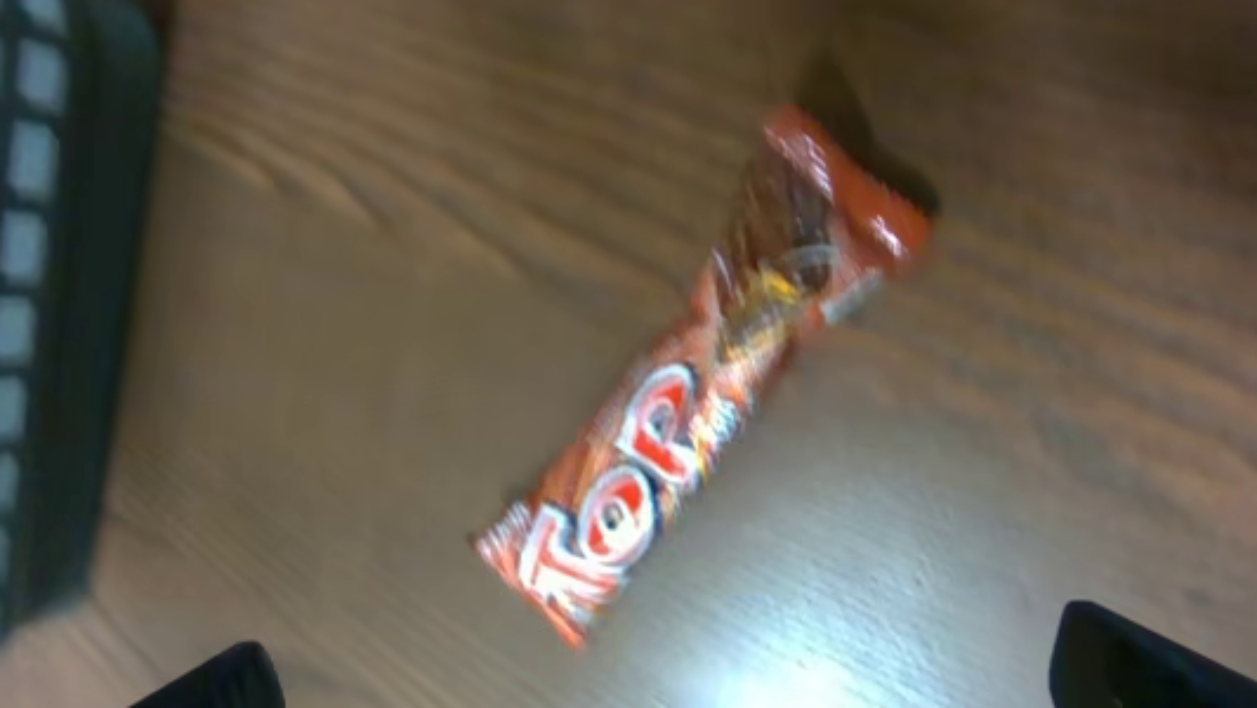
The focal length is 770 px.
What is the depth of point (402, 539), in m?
0.299
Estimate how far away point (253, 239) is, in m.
0.326
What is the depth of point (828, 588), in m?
0.223
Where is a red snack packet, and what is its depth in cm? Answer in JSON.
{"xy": [826, 234], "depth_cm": 19.6}
